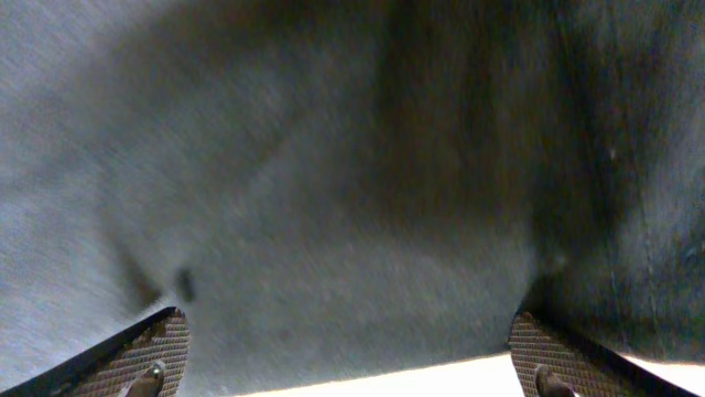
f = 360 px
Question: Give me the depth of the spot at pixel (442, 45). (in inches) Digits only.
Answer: 2.7

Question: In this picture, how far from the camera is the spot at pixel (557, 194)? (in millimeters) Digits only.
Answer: 80

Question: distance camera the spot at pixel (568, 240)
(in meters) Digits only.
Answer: 0.084

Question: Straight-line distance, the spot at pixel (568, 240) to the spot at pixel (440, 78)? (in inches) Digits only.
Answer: 2.0

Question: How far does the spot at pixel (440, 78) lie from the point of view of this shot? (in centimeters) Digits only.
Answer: 7.1

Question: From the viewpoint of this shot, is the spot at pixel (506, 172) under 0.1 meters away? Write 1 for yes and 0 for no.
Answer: 1

